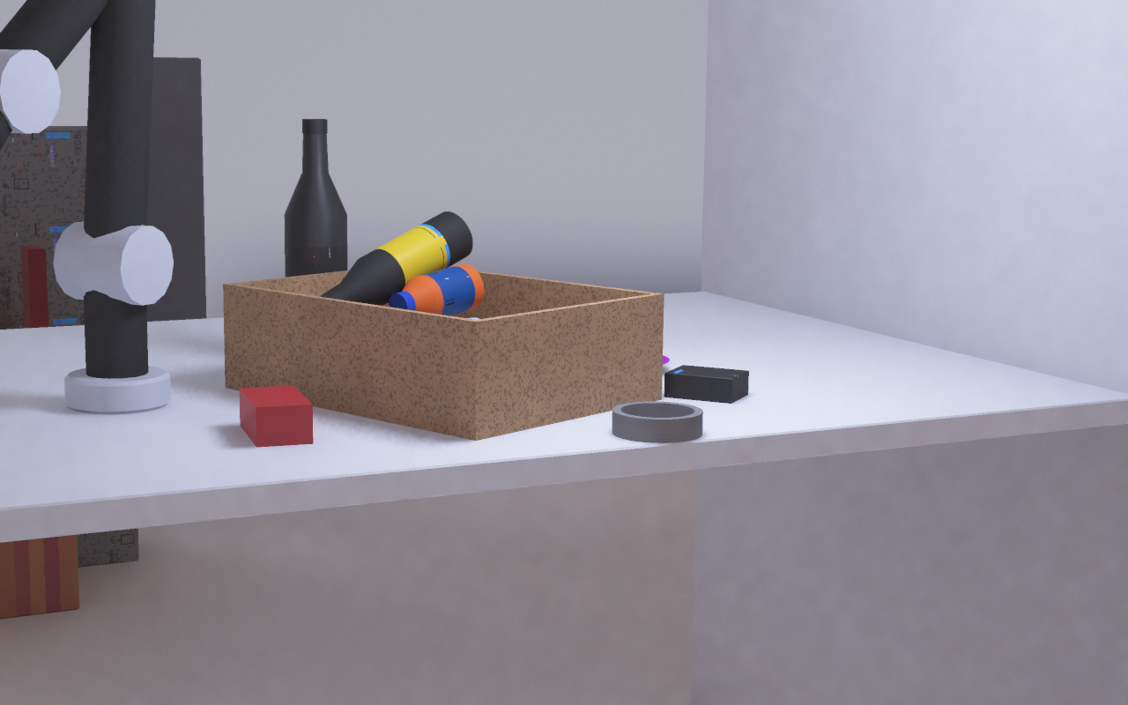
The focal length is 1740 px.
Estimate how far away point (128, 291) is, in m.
1.823
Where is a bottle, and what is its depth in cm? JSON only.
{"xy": [405, 260], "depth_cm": 198.4}
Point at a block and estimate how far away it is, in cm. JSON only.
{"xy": [276, 416], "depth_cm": 169.8}
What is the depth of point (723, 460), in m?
1.768
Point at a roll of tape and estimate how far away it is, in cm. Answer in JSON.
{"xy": [657, 422], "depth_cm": 173.4}
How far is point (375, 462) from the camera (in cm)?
164.1
